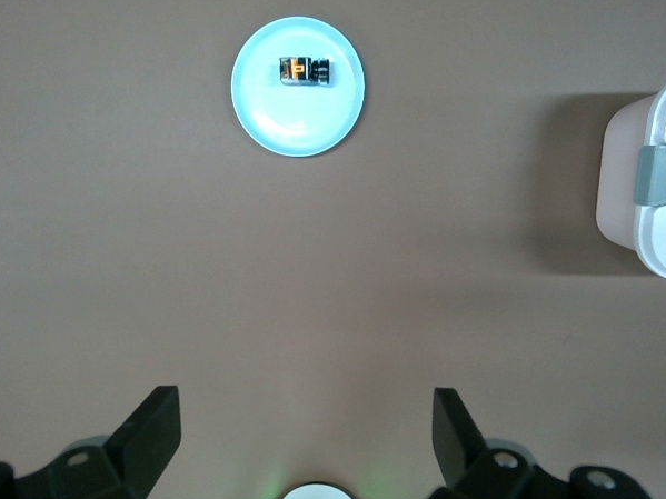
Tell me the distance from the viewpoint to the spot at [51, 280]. 67.9 cm
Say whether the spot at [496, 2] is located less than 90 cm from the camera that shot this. yep
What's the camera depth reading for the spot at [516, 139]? 61.0 cm
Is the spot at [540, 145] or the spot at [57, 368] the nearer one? the spot at [540, 145]
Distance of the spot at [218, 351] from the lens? 68.8 cm
